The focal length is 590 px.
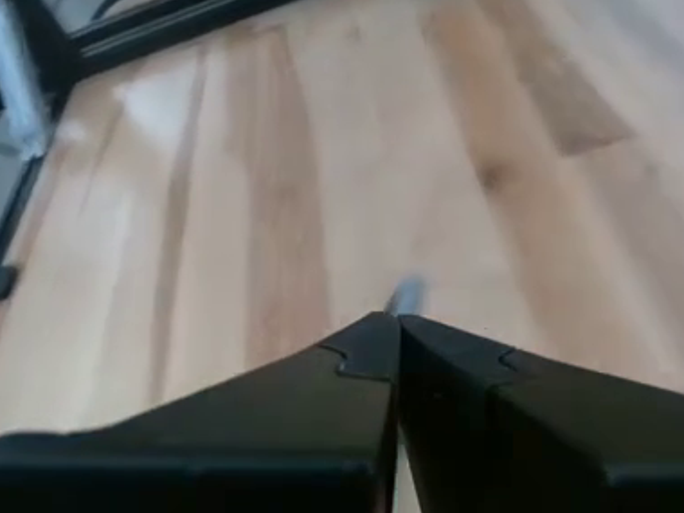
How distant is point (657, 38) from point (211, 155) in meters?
0.29

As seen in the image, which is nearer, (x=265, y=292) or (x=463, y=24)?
(x=265, y=292)

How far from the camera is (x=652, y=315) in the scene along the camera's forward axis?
234mm

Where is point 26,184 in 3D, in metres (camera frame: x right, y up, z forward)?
(-0.251, 0.057, 0.461)

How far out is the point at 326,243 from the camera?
0.32 meters

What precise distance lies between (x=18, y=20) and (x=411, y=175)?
0.40 meters

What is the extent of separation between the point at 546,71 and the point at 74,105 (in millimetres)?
406

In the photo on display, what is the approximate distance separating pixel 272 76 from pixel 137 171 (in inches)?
4.89

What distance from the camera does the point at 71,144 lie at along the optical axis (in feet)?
1.57

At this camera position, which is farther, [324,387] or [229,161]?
[229,161]

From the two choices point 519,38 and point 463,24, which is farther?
point 463,24

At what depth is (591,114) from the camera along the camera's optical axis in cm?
31.3

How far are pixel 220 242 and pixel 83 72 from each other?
0.31m

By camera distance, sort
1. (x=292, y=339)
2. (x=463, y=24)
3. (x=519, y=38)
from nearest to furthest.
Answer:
(x=292, y=339) → (x=519, y=38) → (x=463, y=24)

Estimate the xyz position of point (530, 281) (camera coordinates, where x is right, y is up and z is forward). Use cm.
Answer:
(8.4, -1.1, 26.2)

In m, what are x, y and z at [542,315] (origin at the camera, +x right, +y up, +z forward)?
(0.085, -0.025, 0.250)

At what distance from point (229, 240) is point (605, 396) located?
297mm

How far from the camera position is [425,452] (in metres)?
0.09

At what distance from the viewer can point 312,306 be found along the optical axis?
0.29m

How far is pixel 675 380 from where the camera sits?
217 millimetres

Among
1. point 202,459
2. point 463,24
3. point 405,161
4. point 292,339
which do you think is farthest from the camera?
point 463,24

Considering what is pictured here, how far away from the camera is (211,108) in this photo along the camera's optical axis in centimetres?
44.2

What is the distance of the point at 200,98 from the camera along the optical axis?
458 millimetres
